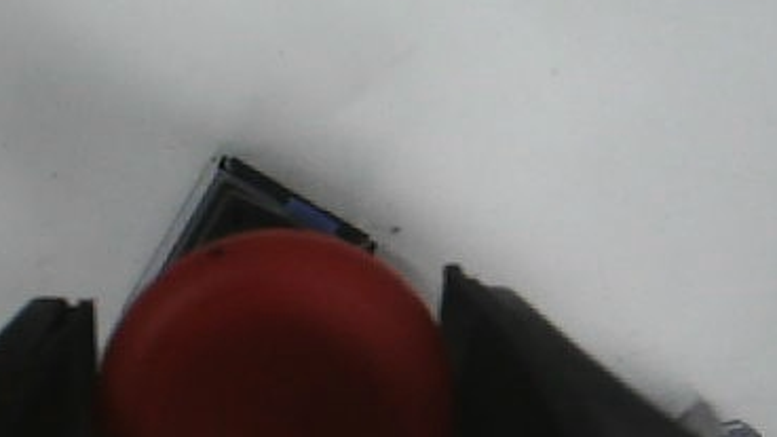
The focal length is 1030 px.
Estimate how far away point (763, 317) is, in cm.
19.7
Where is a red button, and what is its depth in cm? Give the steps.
Location: (275, 402)
Endpoints: (98, 411), (450, 411)
Span in pixels = 450 - 98 = 352 px
Actual span ≈ 3.8 cm
Distance from the camera = focal length × actual span / span in pixels = 1030 × 3.8 / 352 = 11.1 cm
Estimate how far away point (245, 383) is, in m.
0.108
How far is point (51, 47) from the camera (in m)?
0.178
